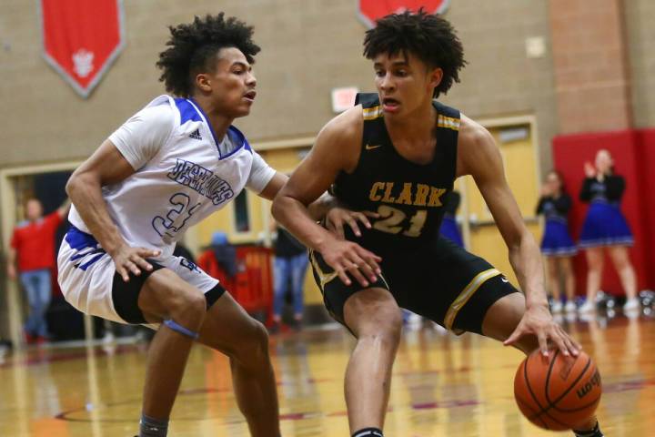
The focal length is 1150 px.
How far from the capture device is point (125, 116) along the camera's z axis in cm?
1616

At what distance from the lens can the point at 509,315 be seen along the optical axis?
4.36 metres

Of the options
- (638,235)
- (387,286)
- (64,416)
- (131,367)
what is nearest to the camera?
(387,286)

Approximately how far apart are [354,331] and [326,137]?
2.41 feet

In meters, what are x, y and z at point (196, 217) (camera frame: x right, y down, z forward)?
(-0.57, -0.01, 5.03)

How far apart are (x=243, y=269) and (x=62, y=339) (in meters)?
3.33

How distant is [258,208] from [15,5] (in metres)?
4.62

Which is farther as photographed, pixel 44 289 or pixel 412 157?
pixel 44 289

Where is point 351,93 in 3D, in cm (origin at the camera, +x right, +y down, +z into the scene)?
(32, -166, 1530)

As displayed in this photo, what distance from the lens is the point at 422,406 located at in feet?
21.4

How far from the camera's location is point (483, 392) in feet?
22.7

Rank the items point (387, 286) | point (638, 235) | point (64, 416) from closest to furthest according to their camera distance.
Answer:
point (387, 286) → point (64, 416) → point (638, 235)

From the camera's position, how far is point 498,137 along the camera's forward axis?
592 inches

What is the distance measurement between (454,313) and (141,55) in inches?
483

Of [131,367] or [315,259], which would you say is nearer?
[315,259]

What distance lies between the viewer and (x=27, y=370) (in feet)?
37.0

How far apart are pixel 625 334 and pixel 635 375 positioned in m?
3.03

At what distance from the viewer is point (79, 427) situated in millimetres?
6523

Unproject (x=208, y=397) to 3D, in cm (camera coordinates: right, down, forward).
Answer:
(-80, 120, 771)

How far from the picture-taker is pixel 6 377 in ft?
34.7

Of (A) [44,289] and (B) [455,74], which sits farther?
(A) [44,289]

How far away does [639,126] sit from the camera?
14.5 meters

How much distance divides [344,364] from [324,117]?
6581mm
